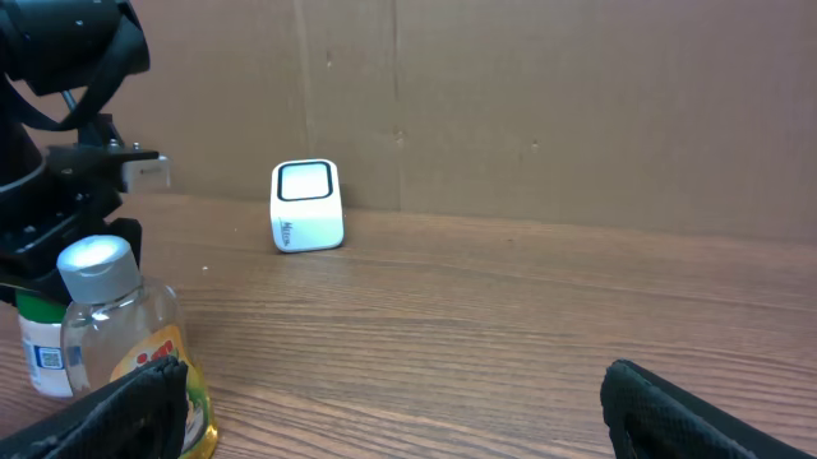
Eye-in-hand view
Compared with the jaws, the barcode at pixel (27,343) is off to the left.
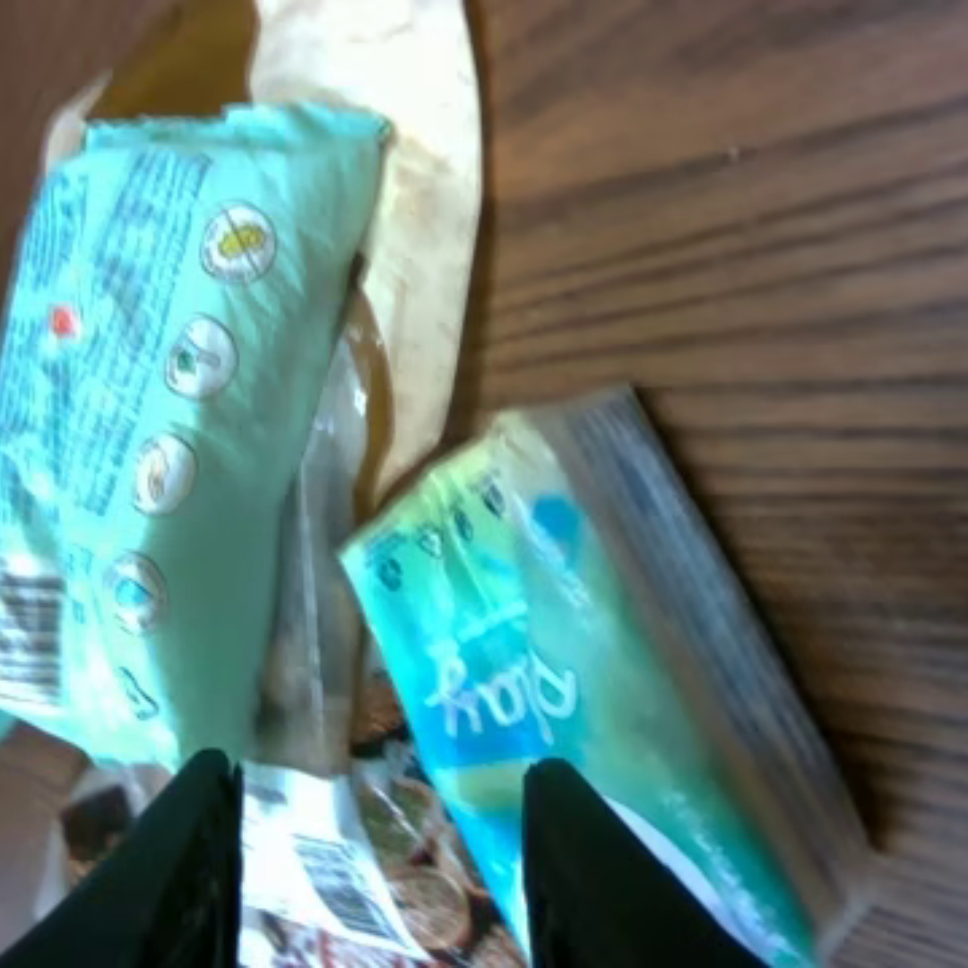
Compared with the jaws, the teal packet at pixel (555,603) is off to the right.
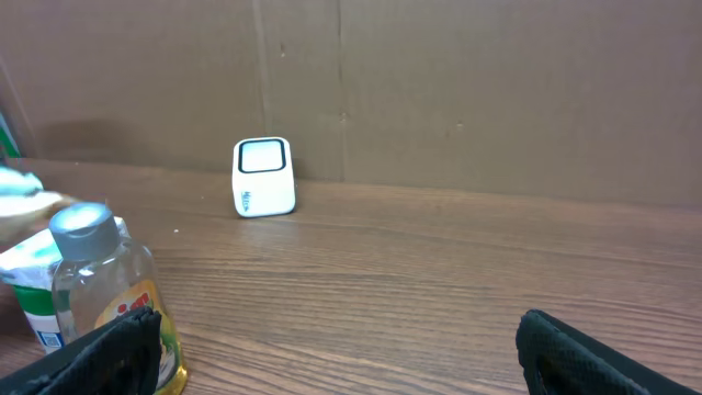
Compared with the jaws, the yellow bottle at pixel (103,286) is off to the left.
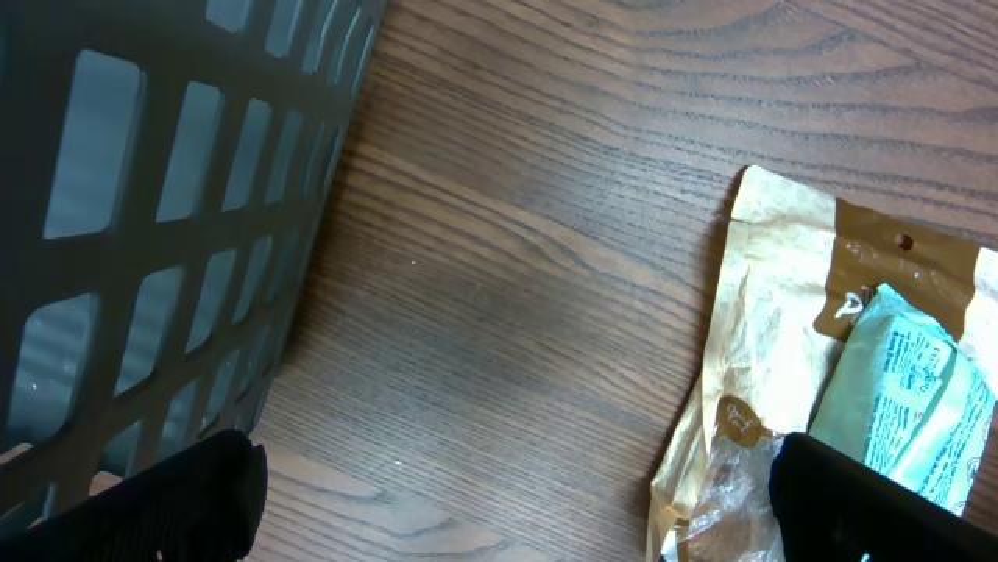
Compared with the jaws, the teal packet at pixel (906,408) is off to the right.
